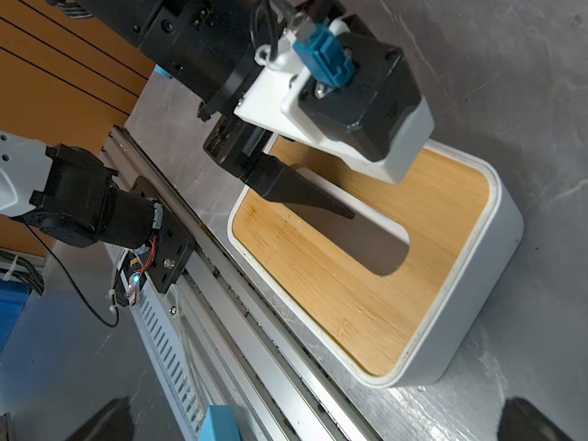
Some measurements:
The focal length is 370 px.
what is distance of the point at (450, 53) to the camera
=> ~282 mm
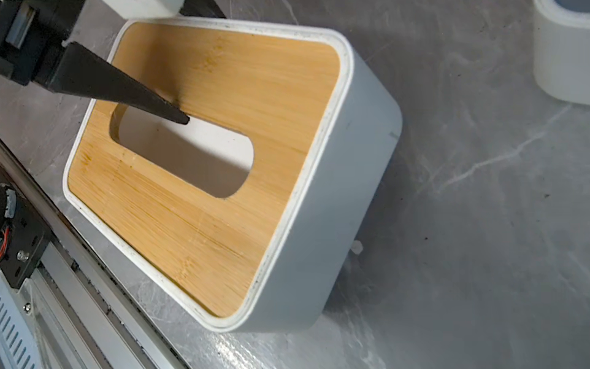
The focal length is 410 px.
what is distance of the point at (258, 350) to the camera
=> ~258 mm
